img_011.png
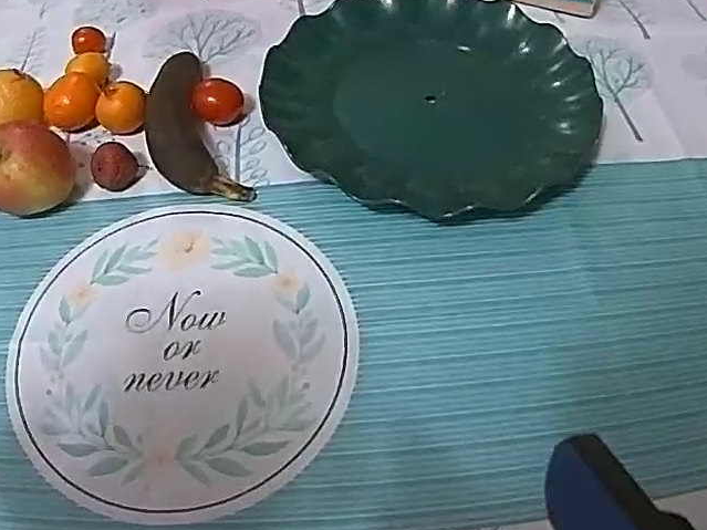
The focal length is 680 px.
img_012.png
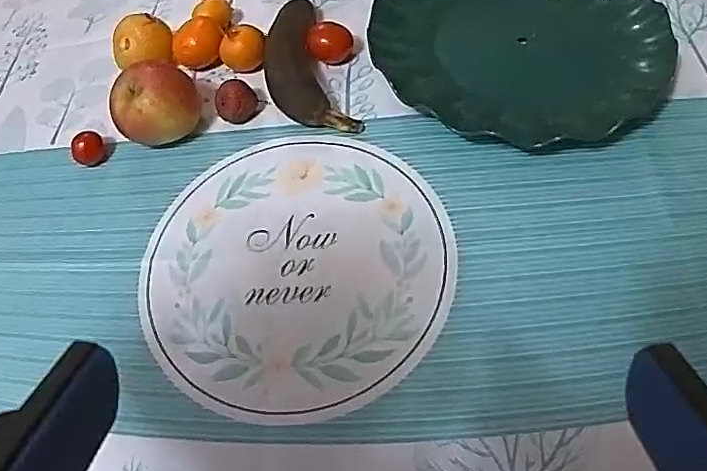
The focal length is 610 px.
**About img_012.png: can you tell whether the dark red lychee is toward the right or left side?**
Left.

